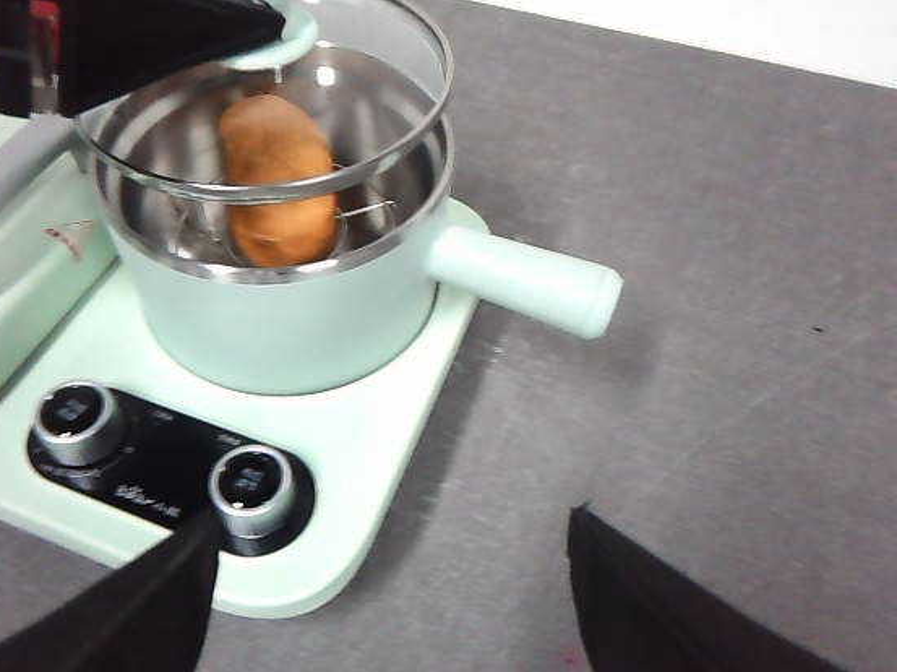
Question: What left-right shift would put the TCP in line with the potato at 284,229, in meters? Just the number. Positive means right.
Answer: -0.046

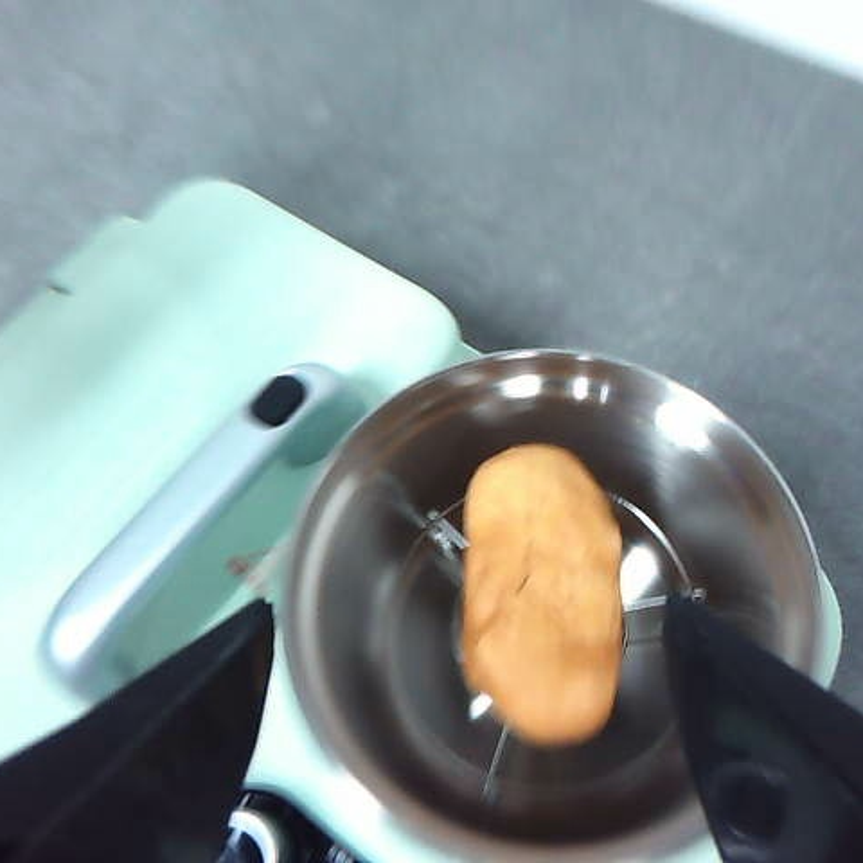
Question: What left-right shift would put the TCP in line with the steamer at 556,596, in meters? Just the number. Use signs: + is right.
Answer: 0.026

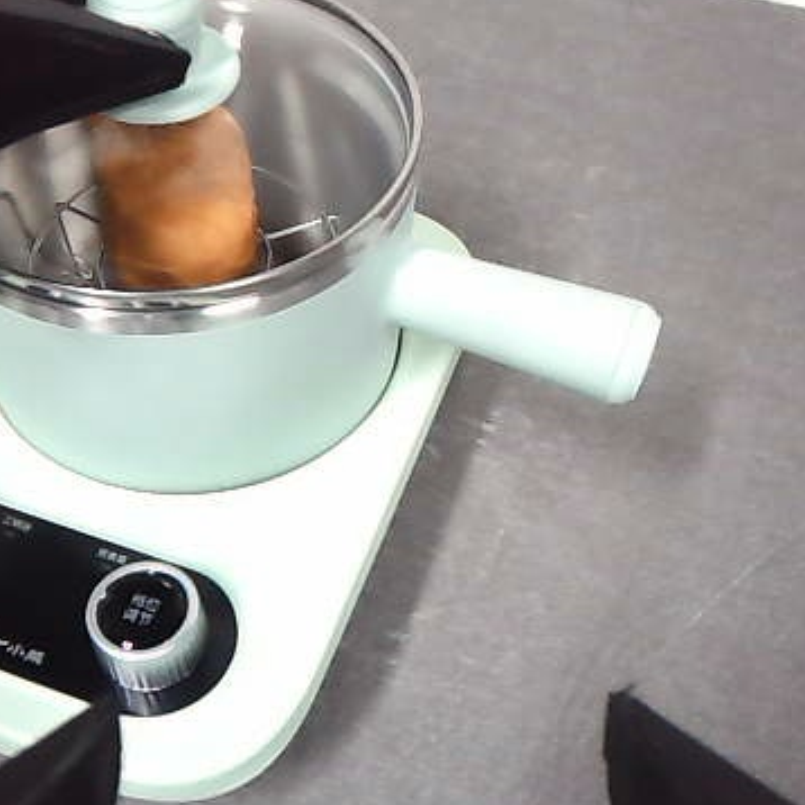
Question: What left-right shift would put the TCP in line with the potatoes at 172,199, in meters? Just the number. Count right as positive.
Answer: -0.056

